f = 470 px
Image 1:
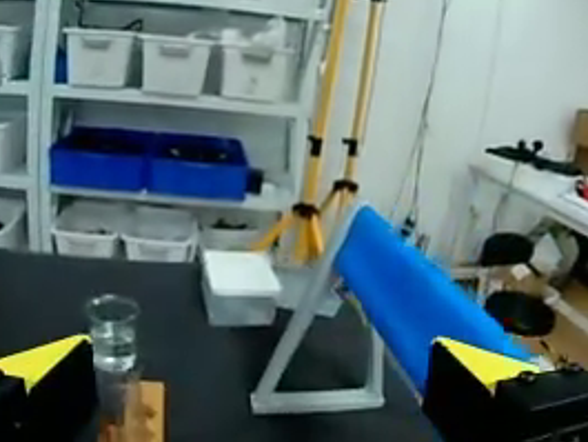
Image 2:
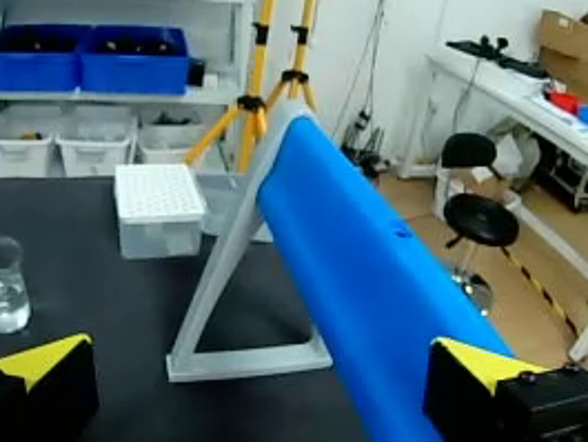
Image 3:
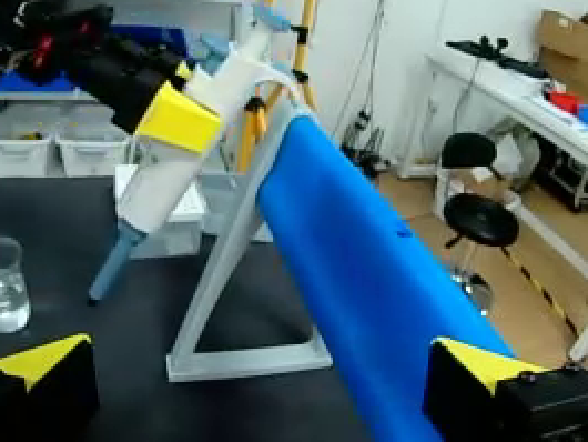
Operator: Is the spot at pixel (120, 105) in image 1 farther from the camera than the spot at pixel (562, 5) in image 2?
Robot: no
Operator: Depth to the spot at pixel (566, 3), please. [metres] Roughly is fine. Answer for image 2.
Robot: 2.7 meters
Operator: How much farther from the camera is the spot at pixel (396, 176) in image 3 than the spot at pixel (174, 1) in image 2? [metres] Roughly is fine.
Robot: 0.7 meters
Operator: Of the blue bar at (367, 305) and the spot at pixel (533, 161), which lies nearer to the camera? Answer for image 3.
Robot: the blue bar at (367, 305)
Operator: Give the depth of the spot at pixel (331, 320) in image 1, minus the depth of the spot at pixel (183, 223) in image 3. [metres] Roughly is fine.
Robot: 0.2 meters
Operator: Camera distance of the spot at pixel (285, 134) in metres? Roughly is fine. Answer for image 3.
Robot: 0.3 meters
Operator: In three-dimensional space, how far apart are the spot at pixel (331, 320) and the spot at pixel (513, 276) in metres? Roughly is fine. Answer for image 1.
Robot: 1.8 meters
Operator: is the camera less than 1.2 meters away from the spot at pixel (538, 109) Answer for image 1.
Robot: no
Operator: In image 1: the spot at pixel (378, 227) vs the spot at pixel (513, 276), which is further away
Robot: the spot at pixel (513, 276)
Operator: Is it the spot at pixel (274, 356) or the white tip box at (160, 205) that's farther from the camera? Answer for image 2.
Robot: the white tip box at (160, 205)
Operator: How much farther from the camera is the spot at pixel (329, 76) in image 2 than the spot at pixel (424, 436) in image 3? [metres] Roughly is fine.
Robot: 2.4 meters
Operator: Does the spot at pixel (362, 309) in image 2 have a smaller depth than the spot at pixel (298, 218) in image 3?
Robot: yes
